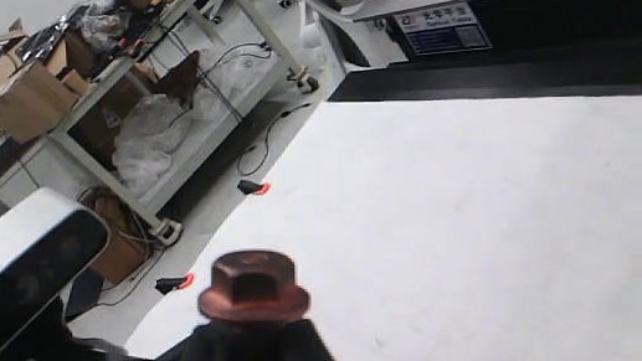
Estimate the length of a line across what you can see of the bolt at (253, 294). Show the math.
Actual size ~ 1.2 cm
Opposite edges: (253, 322), (255, 251)
Apparent size = sqrt((255 - 253)**2 + (322 - 251)**2) = 71 px
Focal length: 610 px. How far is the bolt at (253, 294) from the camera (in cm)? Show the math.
Depth = focal length * actual size / apparent size = 610 * 1.2 / 71 = 10.3 cm
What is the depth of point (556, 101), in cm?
56.7
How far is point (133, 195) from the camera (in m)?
2.653
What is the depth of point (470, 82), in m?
0.675
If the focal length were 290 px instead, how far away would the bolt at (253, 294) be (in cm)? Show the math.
Depth = focal length * actual size / apparent size = 290 * 1.2 / 71 = 4.9 cm
